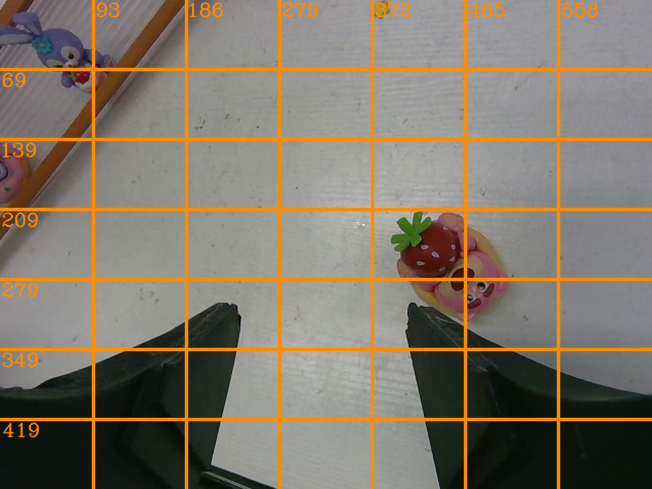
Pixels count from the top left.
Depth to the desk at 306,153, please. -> 29.7 cm
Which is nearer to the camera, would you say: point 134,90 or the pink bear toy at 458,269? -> The pink bear toy at 458,269
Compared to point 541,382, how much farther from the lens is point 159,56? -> 28.5 cm
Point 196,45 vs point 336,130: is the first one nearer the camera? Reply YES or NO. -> NO
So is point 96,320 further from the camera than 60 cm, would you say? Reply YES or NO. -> NO
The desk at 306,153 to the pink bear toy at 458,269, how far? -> 14.2 cm
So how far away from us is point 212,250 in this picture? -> 31.9 cm
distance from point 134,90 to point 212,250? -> 17.3 cm
